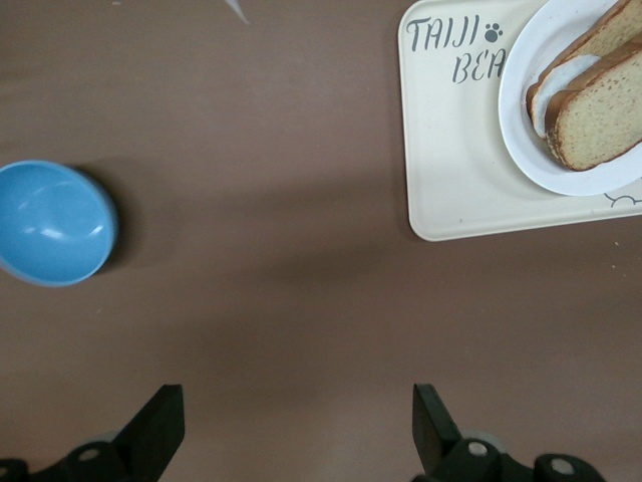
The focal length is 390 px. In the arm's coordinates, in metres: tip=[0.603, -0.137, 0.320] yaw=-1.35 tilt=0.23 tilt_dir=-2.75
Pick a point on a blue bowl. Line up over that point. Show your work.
Blue bowl: pixel (51, 223)
Going straight down, the gripper lands at: (304, 215)
Error right in the image ≈ -0.290 m
Error up in the image ≈ 0.003 m
Image right, in the arm's axes = (cos(yaw), sin(yaw)) = (cos(-1.35), sin(-1.35)) = (0.219, -0.976)
Image up, in the arm's axes = (-sin(yaw), cos(yaw)) = (0.976, 0.219)
Move = error right · image right + error up · image up = -0.290 · (0.219, -0.976) + 0.003 · (0.976, 0.219) = (-0.061, 0.284) m
Goal = tip + move = (0.603, -0.137) + (-0.061, 0.284) = (0.542, 0.147) m
Distance to move = √((-0.061)² + 0.284²) = 0.290 m
Lined up before moving (within 0.02 m)? 0.290 ≥ 0.02, so no
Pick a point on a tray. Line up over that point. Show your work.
Tray: pixel (452, 171)
Going straight down, the gripper lands at: (304, 215)
Error right in the image ≈ 0.179 m
Error up in the image ≈ 0.048 m
Image right, in the arm's axes = (cos(yaw), sin(yaw)) = (cos(-1.35), sin(-1.35)) = (0.219, -0.976)
Image up, in the arm's axes = (-sin(yaw), cos(yaw)) = (0.976, 0.219)
Move = error right · image right + error up · image up = 0.179 · (0.219, -0.976) + 0.048 · (0.976, 0.219) = (0.086, -0.164) m
Goal = tip + move = (0.603, -0.137) + (0.086, -0.164) = (0.689, -0.301) m
Distance to move = √(0.086² + (-0.164)²) = 0.185 m
Lined up before moving (within 0.02 m)? 0.185 ≥ 0.02, so no
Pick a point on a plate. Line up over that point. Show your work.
Plate: pixel (521, 141)
Going straight down, the gripper lands at: (304, 215)
Error right in the image ≈ 0.252 m
Error up in the image ≈ 0.082 m
Image right, in the arm's axes = (cos(yaw), sin(yaw)) = (cos(-1.35), sin(-1.35)) = (0.219, -0.976)
Image up, in the arm's axes = (-sin(yaw), cos(yaw)) = (0.976, 0.219)
Move = error right · image right + error up · image up = 0.252 · (0.219, -0.976) + 0.082 · (0.976, 0.219) = (0.135, -0.228) m
Goal = tip + move = (0.603, -0.137) + (0.135, -0.228) = (0.738, -0.365) m
Distance to move = √(0.135² + (-0.228)²) = 0.265 m
Lined up before moving (within 0.02 m)? 0.265 ≥ 0.02, so no
